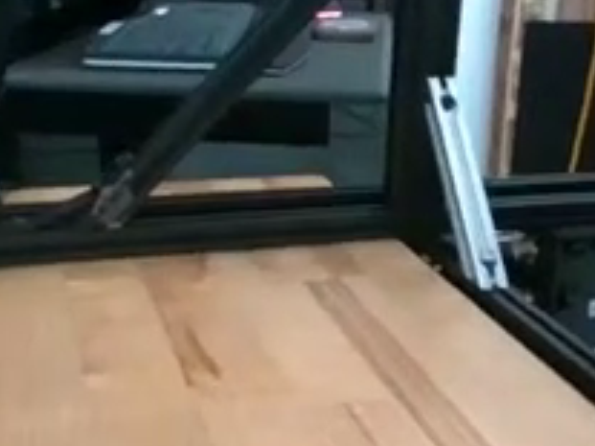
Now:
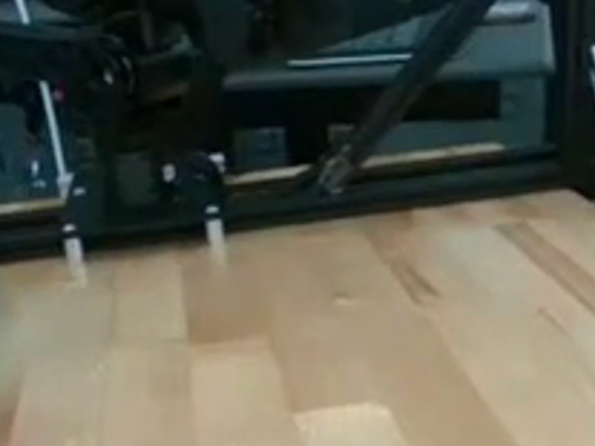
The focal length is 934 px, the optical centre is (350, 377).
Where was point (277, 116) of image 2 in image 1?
[69, 122]
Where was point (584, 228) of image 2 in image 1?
[410, 292]
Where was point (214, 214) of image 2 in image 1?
out of view
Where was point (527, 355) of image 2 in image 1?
out of view
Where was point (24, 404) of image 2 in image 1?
out of view
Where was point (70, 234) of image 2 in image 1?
out of view
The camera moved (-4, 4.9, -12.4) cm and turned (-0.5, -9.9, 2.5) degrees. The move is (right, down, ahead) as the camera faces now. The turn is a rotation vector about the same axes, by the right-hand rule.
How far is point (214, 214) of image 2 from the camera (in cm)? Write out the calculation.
Same point in image 1: out of view, so can't triangulate
Depth by eye ≈ 71.2 cm
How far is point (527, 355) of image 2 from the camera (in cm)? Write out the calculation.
Same point in image 1: out of view, so can't triangulate
Depth by eye ≈ 50.8 cm
